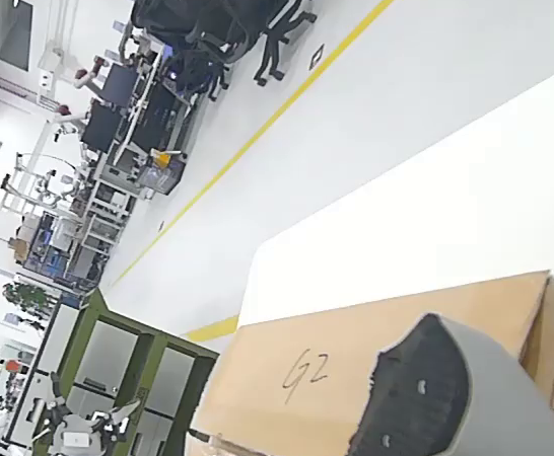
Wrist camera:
- depth reading for the surface at (65, 65): 6.2 metres
- farther target (the surface at (180, 287), the surface at (392, 117)): The surface at (180, 287)
- the surface at (178, 12) distance to camera: 3.6 metres
- more distant: the surface at (54, 373) or the surface at (144, 0): The surface at (144, 0)
- lens-to-surface at (315, 47) distance: 3.4 metres
- real distance the surface at (65, 65) to the surface at (54, 373): 5.4 metres
